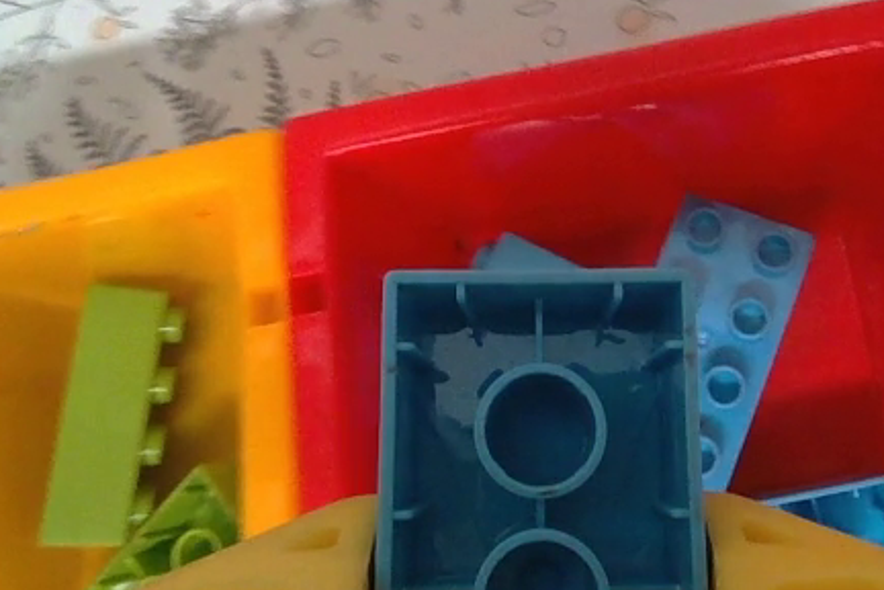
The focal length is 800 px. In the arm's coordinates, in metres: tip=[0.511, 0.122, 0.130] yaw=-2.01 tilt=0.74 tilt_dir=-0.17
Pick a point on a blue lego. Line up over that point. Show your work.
Blue lego: at (543, 578)
Where the gripper would land: (537, 535)
Offset right in the picture ~ 0.004 m
Offset up in the picture ~ -0.003 m
Picture right, in the arm's axes = (cos(yaw), sin(yaw)) = (cos(-2.01), sin(-2.01)) = (-0.425, -0.905)
Picture up, in the arm's axes = (-sin(yaw), cos(yaw)) = (0.905, -0.425)
Move = offset right * picture right + offset up * picture up = 0.004 * (-0.425, -0.905) + (-0.003) * (0.905, -0.425) = (-0.004, -0.002) m
Target = tip + move = (0.511, 0.122) + (-0.004, -0.002) = (0.507, 0.120) m
Distance to move = sqrt((-0.004)**2 + (-0.002)**2) = 0.004 m
Lined up already (within 0.02 m)? 0.004 < 0.02, so yes
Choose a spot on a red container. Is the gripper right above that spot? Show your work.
Red container: at (833, 123)
Where the gripper would land: (537, 535)
Offset right in the picture ~ 0.047 m
Offset up in the picture ~ 0.069 m
Picture right, in the arm's axes = (cos(yaw), sin(yaw)) = (cos(-2.01), sin(-2.01)) = (-0.425, -0.905)
Picture up, in the arm's axes = (-sin(yaw), cos(yaw)) = (0.905, -0.425)
Move = offset right * picture right + offset up * picture up = 0.047 * (-0.425, -0.905) + 0.069 * (0.905, -0.425) = (0.042, -0.072) m
Target = tip + move = (0.511, 0.122) + (0.042, -0.072) = (0.553, 0.050) m
Distance to move = sqrt(0.042**2 + (-0.072)**2) = 0.083 m
Lined up (within 0.02 m)? 0.083 >= 0.02, so no
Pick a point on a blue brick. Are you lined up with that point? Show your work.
Blue brick: at (741, 261)
Where the gripper would land: (537, 535)
Offset right in the picture ~ 0.029 m
Offset up in the picture ~ 0.049 m
Picture right, in the arm's axes = (cos(yaw), sin(yaw)) = (cos(-2.01), sin(-2.01)) = (-0.425, -0.905)
Picture up, in the arm's axes = (-sin(yaw), cos(yaw)) = (0.905, -0.425)
Move = offset right * picture right + offset up * picture up = 0.029 * (-0.425, -0.905) + 0.049 * (0.905, -0.425) = (0.032, -0.047) m
Target = tip + move = (0.511, 0.122) + (0.032, -0.047) = (0.543, 0.075) m
Distance to move = sqrt(0.032**2 + (-0.047)**2) = 0.057 m
Lined up (within 0.02 m)? 0.057 >= 0.02, so no
